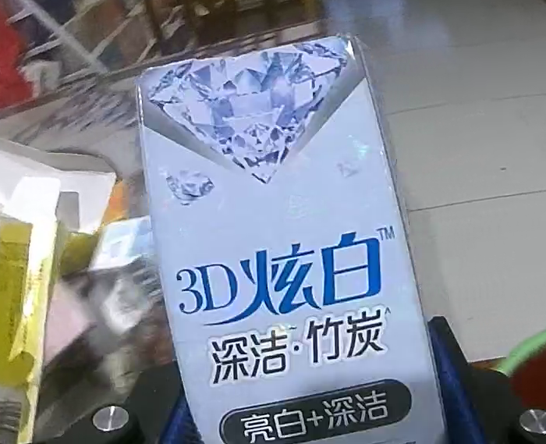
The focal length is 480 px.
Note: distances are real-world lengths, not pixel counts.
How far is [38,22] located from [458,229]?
134.4 cm

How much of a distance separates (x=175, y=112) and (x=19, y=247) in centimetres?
11.7

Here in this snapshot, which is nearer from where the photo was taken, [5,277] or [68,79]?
[5,277]

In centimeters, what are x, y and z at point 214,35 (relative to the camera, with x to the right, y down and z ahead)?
(-17.3, -51.9, 127.1)

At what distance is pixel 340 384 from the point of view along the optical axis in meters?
0.084

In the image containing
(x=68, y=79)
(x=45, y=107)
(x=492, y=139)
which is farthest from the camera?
(x=492, y=139)

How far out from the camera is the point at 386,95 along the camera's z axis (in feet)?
6.552

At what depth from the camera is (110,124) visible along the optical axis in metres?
0.638

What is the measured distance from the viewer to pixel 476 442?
7.1 centimetres

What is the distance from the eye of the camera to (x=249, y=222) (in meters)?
0.088

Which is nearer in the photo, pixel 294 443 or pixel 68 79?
pixel 294 443

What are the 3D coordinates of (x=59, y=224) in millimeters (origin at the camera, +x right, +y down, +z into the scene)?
(-86, 1, 180)

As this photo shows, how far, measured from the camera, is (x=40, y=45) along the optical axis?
1.165m

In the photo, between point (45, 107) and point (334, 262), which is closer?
point (334, 262)

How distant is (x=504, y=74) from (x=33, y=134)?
6.477 feet

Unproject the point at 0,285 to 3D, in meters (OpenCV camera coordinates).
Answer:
(-0.105, 0.024, 0.161)

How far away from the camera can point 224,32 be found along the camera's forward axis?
1264 millimetres

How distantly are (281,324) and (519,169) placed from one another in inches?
63.73

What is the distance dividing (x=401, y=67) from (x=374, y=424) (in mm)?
2303

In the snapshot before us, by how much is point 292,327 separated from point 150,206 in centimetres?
3.5

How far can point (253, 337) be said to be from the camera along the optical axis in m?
0.086

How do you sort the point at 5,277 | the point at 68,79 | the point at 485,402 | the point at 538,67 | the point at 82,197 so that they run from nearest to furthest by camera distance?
the point at 485,402 < the point at 5,277 < the point at 82,197 < the point at 68,79 < the point at 538,67

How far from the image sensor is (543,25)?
225.6cm
